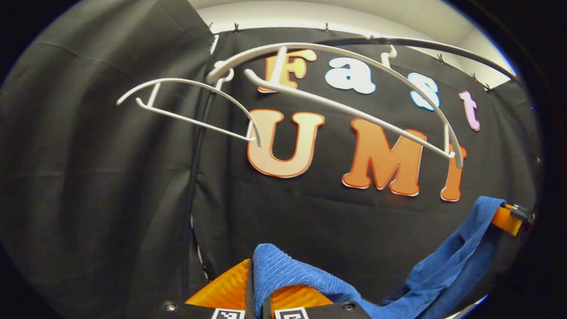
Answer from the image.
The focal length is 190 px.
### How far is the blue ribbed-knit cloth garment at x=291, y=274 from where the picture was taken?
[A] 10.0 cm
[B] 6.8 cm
A

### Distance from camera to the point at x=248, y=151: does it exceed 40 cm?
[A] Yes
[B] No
A

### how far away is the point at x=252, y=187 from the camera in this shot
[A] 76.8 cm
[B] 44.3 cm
A

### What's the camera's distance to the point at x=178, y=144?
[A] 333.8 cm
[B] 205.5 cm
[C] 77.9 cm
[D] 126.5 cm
C

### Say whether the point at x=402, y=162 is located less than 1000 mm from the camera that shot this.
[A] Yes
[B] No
A

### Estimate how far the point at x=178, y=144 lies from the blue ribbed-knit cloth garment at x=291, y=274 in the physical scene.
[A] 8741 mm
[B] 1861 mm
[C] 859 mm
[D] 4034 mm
C

